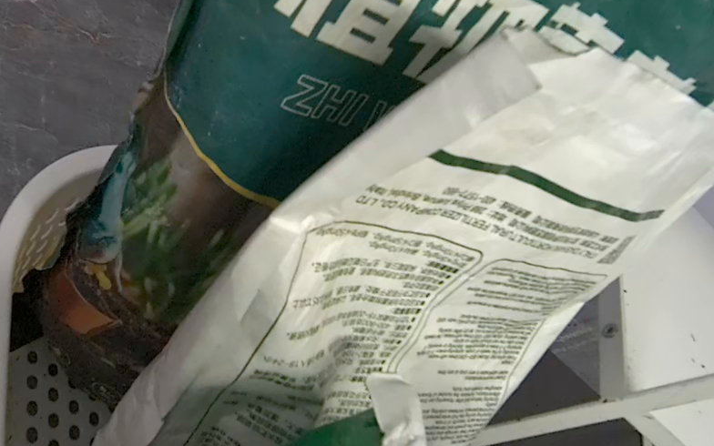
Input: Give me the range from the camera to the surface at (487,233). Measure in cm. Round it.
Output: 20 centimetres.
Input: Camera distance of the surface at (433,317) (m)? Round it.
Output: 0.23 metres.
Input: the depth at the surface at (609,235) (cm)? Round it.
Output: 23 centimetres.
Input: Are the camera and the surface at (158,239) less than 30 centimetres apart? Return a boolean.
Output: True
